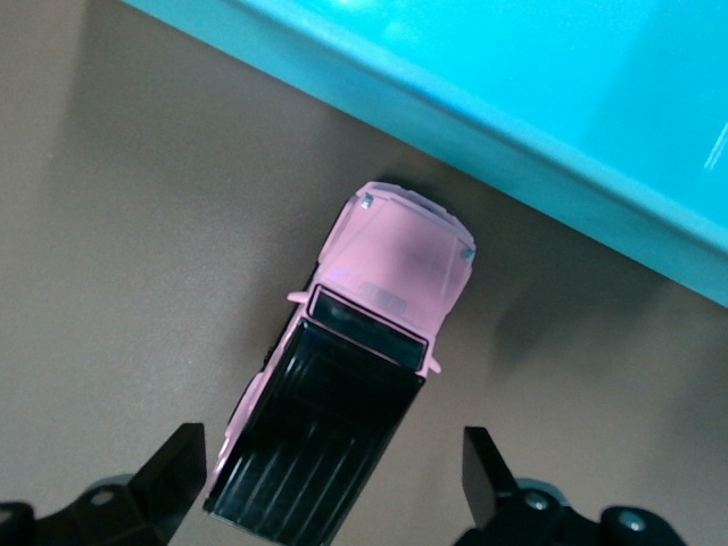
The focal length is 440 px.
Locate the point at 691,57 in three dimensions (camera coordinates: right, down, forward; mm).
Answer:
(127, -85, 170)

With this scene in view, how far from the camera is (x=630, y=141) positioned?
6.88 inches

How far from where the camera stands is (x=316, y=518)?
0.448 feet

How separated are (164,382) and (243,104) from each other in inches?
4.66

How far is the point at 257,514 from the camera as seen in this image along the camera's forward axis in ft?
0.444

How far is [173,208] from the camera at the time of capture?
17.4 centimetres

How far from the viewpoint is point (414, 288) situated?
14.5 centimetres

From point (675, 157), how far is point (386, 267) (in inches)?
5.15

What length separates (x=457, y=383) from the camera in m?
0.187

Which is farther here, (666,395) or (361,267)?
(666,395)

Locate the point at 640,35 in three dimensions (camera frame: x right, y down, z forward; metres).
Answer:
(0.106, -0.092, 0.169)

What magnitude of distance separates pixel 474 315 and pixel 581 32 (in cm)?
11.8

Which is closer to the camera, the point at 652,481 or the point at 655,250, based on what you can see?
the point at 655,250

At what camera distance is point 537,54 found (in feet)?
0.553

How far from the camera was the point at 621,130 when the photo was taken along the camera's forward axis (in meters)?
0.174

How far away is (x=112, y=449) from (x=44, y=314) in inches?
2.51

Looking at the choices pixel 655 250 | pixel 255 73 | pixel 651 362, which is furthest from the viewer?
pixel 651 362

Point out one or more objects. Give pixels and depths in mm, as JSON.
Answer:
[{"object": "pink jeep toy", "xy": [394, 267], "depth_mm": 144}, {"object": "teal bin", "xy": [546, 69], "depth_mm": 170}]
